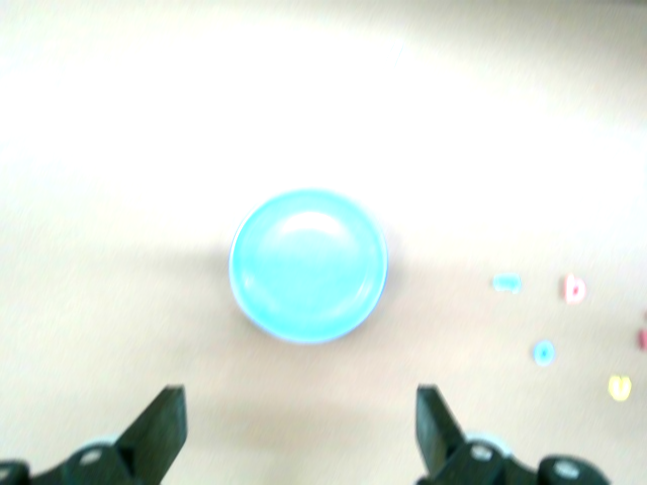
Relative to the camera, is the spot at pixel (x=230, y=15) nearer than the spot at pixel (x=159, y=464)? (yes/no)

no

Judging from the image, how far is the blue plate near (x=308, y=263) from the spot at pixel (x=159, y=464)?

39.3 centimetres

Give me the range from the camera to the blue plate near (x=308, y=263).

51.5 centimetres

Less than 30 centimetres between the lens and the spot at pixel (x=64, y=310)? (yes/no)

no

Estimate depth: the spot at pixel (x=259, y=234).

50.4 centimetres

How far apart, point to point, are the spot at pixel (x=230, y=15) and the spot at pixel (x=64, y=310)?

43.7 centimetres

